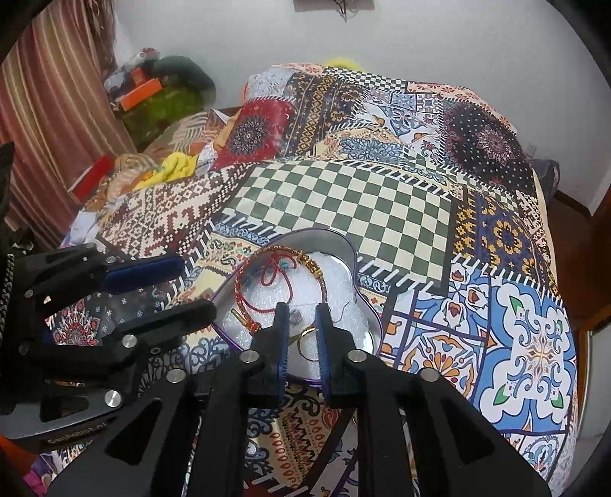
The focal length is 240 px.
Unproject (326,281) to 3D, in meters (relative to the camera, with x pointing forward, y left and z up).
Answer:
(0.151, -0.019, -0.018)

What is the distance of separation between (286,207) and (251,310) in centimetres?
10.8

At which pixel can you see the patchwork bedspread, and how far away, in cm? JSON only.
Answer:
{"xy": [343, 199], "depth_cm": 20.9}

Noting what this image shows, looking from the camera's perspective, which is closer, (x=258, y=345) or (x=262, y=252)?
(x=258, y=345)

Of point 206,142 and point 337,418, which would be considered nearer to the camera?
point 337,418

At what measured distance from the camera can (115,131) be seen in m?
1.176

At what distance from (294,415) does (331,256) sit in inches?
4.15

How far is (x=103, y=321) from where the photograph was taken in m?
0.166

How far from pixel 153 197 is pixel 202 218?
0.107 m

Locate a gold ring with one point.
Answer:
(307, 342)

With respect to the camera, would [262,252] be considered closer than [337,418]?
No

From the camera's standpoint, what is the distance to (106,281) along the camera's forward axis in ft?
0.332

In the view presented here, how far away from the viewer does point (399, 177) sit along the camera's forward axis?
21.2 centimetres

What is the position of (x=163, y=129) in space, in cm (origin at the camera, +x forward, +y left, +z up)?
(103.1, 74.8, 69.1)

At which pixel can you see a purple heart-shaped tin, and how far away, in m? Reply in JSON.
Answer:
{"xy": [351, 262], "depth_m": 0.148}

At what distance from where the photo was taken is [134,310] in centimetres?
17.8

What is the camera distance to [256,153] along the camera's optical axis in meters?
0.481

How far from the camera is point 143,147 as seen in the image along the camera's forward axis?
4.422ft

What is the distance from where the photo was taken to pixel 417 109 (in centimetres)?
46.3

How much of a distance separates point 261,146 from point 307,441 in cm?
51.4
